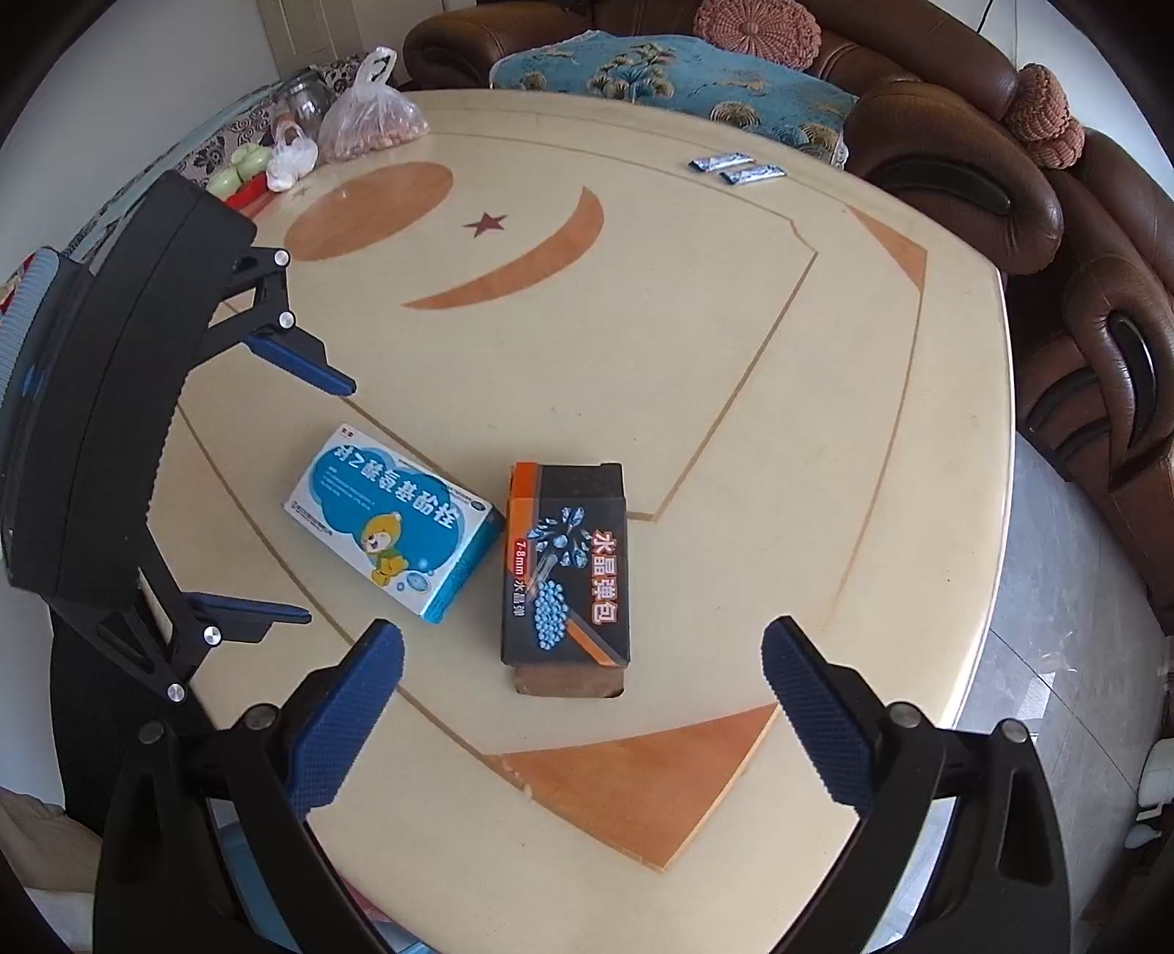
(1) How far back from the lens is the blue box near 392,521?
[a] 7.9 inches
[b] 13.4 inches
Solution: [a]
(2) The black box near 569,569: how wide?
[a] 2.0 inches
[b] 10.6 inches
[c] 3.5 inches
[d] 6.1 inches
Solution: [a]
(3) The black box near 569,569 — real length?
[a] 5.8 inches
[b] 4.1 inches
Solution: [b]
